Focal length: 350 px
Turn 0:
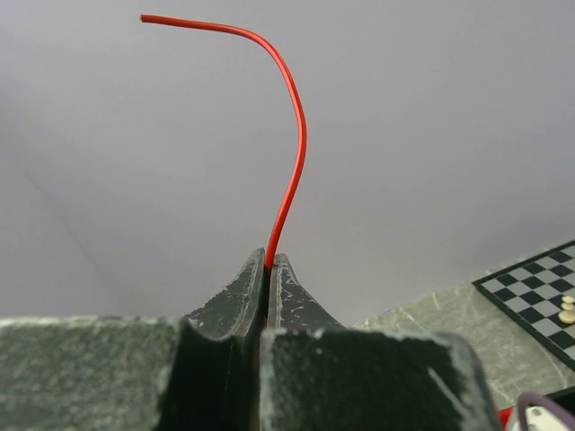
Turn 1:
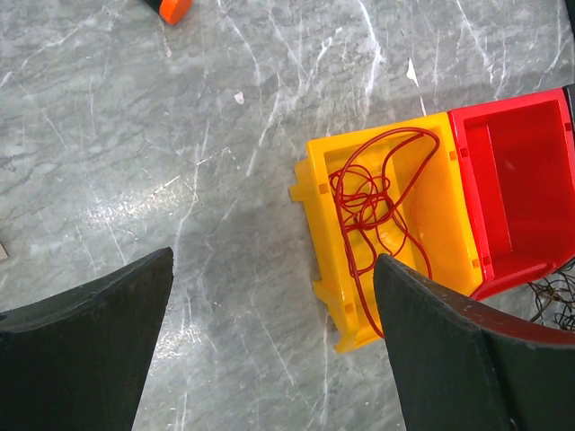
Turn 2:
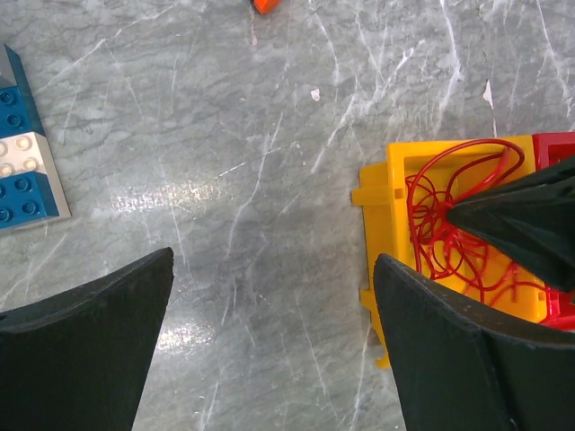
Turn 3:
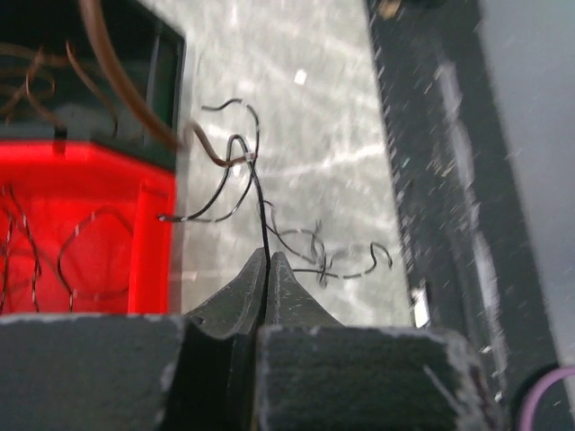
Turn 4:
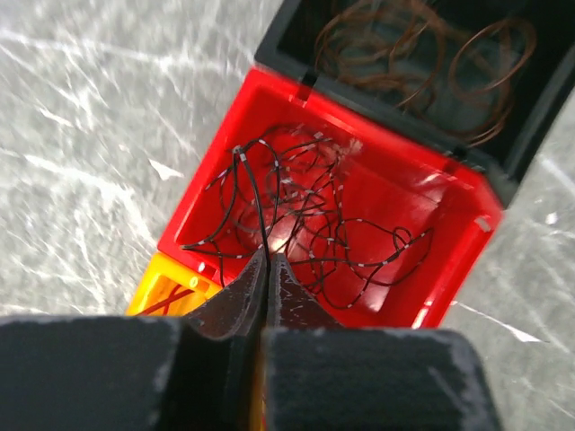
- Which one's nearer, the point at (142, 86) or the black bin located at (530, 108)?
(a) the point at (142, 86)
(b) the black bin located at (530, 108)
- b
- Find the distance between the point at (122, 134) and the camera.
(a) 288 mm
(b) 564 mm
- a
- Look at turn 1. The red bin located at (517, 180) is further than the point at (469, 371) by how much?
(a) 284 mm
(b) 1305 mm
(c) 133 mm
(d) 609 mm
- a
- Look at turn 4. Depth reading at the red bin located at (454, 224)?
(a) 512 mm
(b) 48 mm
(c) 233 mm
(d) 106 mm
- c
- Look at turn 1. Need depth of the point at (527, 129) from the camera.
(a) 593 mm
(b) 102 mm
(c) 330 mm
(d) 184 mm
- c
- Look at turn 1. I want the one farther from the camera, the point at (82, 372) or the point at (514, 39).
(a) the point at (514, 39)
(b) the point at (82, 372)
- a
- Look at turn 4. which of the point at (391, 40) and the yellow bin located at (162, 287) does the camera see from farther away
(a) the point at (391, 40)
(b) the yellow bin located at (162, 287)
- a
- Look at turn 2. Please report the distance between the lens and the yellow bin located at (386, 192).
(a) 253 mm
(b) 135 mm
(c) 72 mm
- a
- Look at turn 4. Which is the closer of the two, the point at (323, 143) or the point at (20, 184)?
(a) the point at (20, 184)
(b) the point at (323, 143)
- b
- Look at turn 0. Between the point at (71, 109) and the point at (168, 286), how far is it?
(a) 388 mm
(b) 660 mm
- a
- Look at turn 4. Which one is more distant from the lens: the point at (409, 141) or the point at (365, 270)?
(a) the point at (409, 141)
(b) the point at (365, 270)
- b
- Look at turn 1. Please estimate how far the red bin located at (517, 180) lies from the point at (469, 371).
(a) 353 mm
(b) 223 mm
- a
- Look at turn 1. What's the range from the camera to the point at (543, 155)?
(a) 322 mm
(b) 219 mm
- a
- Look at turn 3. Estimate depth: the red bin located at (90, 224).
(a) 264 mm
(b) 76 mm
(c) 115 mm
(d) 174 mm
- a
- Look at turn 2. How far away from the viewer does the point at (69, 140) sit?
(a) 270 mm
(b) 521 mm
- a
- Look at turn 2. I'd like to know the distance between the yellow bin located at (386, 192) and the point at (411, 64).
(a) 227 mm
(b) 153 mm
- b
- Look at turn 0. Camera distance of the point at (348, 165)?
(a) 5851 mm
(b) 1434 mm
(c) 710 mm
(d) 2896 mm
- c
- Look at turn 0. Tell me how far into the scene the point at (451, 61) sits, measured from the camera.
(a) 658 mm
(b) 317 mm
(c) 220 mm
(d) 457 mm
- a
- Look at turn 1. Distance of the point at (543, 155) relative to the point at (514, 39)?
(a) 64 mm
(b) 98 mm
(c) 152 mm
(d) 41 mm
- c
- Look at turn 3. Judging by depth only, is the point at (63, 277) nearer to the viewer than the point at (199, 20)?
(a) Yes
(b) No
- a
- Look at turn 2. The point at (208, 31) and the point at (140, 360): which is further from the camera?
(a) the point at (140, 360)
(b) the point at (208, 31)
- b
